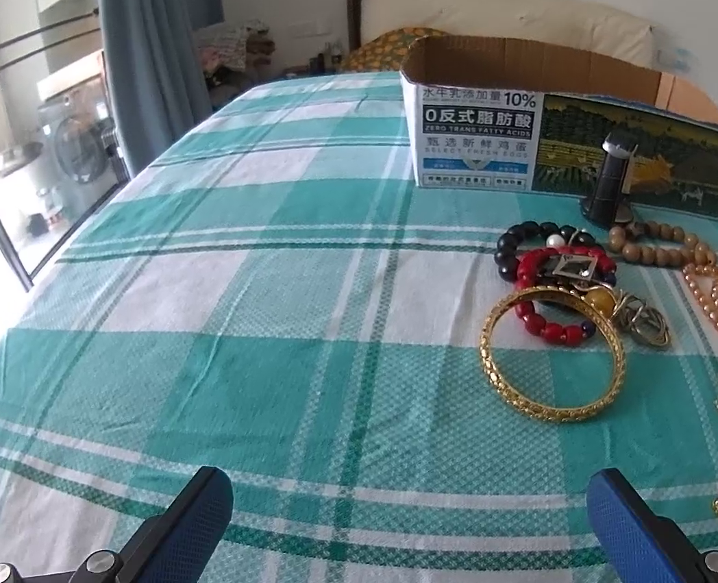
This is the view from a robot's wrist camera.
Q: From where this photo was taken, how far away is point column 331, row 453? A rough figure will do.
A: Roughly 15 centimeters.
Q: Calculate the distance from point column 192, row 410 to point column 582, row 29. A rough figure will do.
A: Roughly 259 centimeters.
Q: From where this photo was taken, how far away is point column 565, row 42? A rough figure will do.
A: Roughly 186 centimeters.
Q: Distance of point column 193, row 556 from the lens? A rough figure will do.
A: Roughly 8 centimeters.
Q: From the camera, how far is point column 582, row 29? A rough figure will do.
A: Roughly 180 centimeters.
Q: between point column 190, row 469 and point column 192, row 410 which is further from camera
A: Point column 192, row 410.
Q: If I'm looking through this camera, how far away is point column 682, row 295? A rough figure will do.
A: Roughly 20 centimeters.
